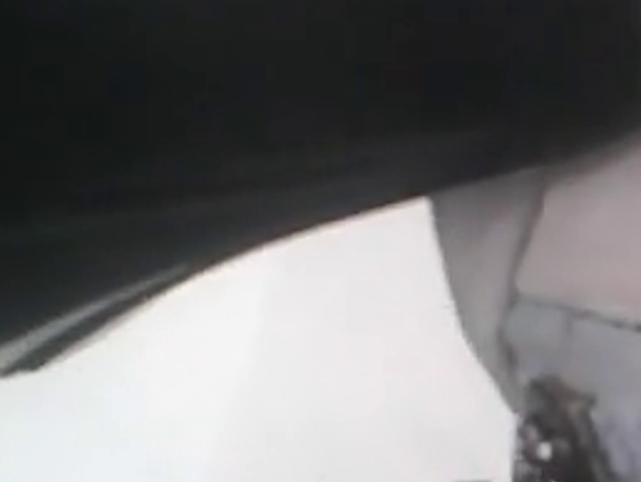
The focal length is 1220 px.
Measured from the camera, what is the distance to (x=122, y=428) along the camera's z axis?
35.0 cm

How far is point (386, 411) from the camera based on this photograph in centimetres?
29.0

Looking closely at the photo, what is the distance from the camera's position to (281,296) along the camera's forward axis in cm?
31.0

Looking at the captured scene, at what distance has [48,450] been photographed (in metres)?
0.371

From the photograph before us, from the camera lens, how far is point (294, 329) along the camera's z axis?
0.308 meters

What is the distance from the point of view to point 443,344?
0.278 metres

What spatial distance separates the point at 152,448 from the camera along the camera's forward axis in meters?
0.343
